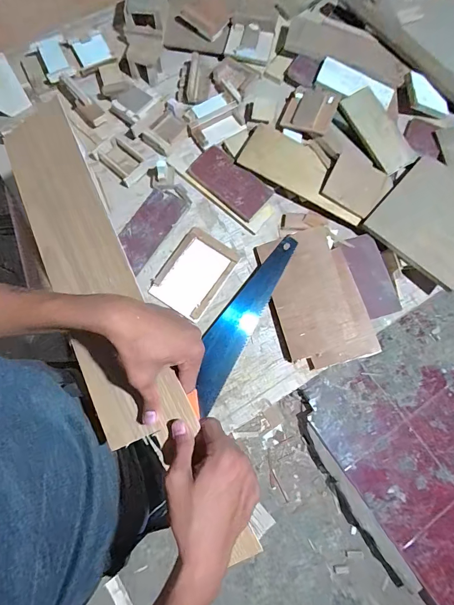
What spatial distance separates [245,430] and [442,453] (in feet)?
2.384

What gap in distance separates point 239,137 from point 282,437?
3.564 feet

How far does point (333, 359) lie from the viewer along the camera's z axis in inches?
28.59

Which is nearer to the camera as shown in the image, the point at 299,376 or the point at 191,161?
the point at 299,376

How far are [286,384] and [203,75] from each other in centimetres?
80.3

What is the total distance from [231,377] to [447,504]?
1.060 metres

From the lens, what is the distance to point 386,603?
3.980 feet

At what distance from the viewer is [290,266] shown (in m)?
0.768

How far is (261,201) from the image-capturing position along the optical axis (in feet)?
2.636

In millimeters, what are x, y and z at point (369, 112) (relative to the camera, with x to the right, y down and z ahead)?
(344, -459, 829)

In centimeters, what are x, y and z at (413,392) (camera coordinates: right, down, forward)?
(71.1, 34.2, 130.8)

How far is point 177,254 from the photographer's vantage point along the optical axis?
790mm

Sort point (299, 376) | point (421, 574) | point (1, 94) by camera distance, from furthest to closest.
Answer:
point (421, 574), point (1, 94), point (299, 376)

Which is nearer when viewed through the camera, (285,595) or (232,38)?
(232,38)

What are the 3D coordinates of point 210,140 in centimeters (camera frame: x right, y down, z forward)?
(-4.0, -39.9, 84.4)

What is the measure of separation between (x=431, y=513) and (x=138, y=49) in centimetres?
170.9

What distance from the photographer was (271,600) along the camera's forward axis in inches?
48.35

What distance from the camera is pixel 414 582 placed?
47.24 inches

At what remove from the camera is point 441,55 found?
0.978 m

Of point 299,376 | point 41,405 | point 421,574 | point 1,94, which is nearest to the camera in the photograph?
point 41,405

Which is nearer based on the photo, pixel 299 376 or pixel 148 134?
pixel 299 376

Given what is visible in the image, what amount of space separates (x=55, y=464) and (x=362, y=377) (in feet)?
3.993

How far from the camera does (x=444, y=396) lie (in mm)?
1311
